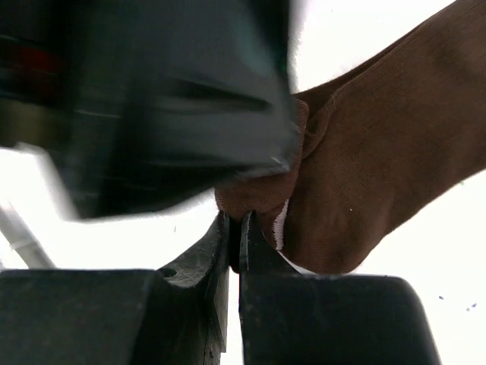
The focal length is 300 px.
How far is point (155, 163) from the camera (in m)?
0.067
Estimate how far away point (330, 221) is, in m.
0.151
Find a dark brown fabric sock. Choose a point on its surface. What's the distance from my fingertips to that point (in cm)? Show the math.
Where the fingertips would meet: pixel (238, 218), depth ≈ 14.9 cm
Dark brown fabric sock: pixel (393, 131), depth ≈ 15.0 cm
Forward = object depth − fingertip depth = 15.0 − 14.9 = 0.1 cm
Right of the fingertips ≈ 7.8 cm
Down from the fingertips ≈ -4.4 cm
Total distance = √(forward² + right² + down²) = √(0.1² + 7.8² + (-4.4)²) = 9.0 cm
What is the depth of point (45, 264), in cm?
18.3
